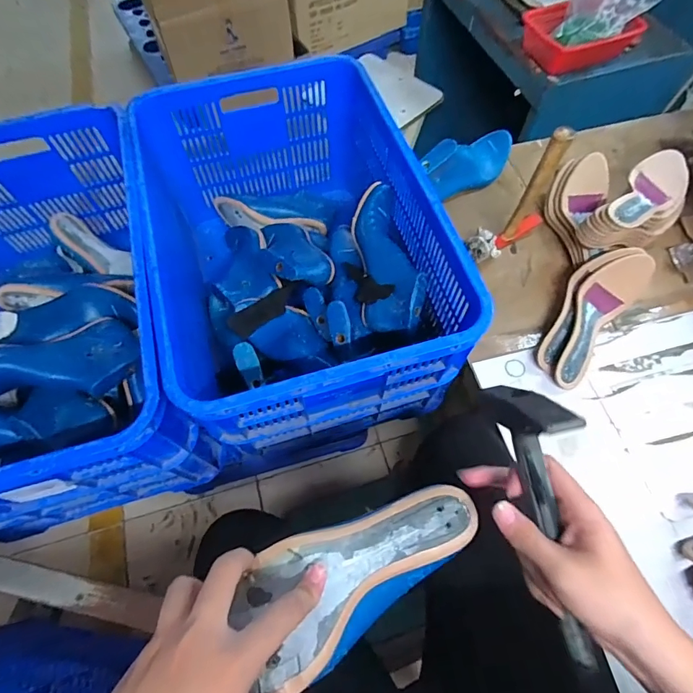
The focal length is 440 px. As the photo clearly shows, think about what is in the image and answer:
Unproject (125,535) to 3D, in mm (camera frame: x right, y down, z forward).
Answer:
(-675, 578, 1332)

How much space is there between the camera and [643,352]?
0.689m

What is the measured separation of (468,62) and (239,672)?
5.376 feet

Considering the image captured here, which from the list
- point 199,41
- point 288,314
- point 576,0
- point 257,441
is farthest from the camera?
point 199,41

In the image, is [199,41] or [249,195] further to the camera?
[199,41]

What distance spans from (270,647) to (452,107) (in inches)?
64.87

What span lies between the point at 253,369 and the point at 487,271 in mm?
448

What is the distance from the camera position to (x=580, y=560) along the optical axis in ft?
1.042

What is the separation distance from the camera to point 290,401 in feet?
1.907

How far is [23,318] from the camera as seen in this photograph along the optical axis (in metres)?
0.736

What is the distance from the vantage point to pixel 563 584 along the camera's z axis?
31.7 centimetres

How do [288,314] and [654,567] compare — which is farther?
[288,314]

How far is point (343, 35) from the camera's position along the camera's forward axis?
7.027ft

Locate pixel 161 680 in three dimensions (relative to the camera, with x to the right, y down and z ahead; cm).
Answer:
(-9.9, 18.0, 23.4)

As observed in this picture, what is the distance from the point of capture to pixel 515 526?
341mm

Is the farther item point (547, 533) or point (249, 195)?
point (249, 195)

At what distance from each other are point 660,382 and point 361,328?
0.474 m

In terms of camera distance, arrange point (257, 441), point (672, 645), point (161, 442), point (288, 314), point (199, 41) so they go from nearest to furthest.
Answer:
point (672, 645) → point (161, 442) → point (257, 441) → point (288, 314) → point (199, 41)

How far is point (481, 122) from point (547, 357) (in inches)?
45.13

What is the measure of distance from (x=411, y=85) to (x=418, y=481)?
4.015 ft

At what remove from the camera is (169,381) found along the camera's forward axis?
0.509 meters

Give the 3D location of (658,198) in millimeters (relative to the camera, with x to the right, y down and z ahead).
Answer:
(521, -248, 728)

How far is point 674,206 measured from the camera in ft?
2.385
